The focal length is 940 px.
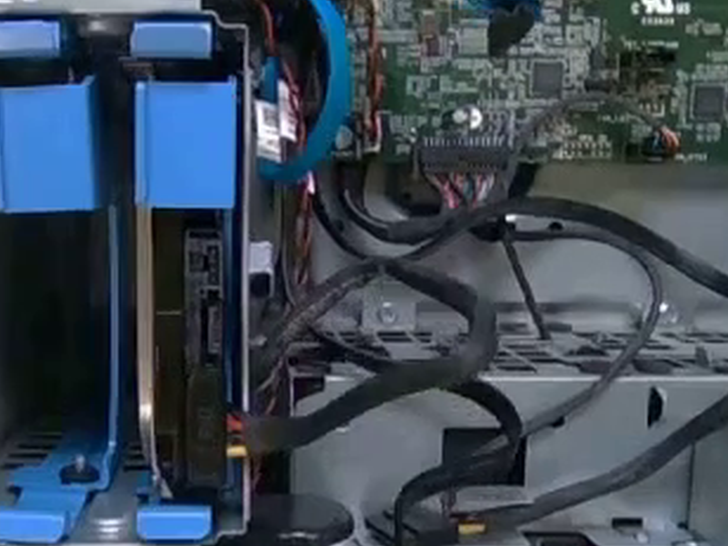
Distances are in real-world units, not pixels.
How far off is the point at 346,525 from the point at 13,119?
0.125m

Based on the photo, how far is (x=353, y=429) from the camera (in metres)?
0.266

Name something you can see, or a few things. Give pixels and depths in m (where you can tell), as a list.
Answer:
- disk [192,348]: 0.205 m
- black wire plug [299,540]

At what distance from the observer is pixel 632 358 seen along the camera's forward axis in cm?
27.5

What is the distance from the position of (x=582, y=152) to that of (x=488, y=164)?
0.118 ft

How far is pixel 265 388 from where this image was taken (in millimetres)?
245

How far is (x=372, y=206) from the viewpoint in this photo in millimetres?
348

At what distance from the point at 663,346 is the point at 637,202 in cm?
6.2

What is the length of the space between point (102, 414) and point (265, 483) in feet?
0.221

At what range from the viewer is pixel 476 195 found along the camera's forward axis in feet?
1.117

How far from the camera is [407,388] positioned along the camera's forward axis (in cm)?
26.2

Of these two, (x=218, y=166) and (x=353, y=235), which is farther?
(x=353, y=235)

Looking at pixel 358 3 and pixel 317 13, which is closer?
pixel 317 13

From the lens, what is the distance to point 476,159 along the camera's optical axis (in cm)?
34.1

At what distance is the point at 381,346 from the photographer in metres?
0.316

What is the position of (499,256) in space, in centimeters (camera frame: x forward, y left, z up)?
(35.9, -4.9, 0.6)

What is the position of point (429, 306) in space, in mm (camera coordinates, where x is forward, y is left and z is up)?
(357, -23, -13)
